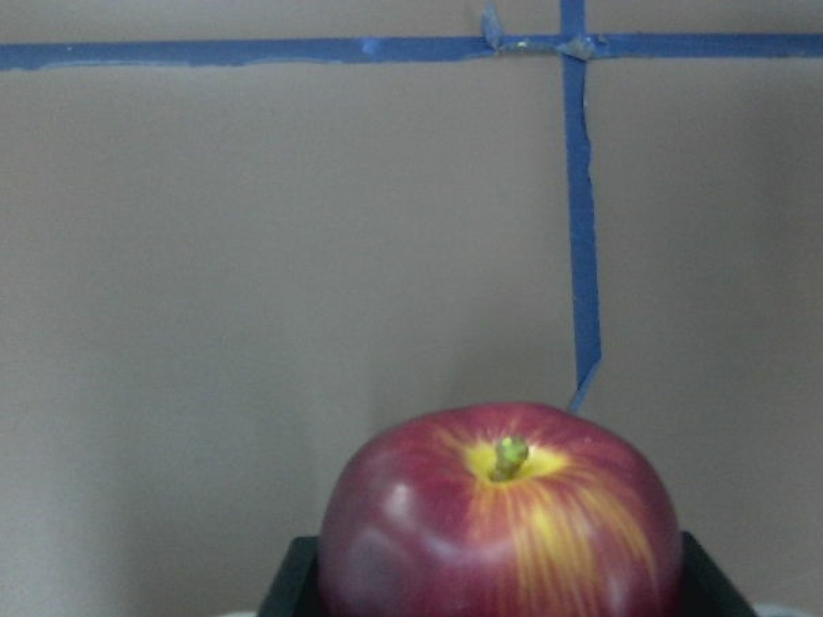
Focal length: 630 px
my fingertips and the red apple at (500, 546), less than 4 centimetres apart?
yep
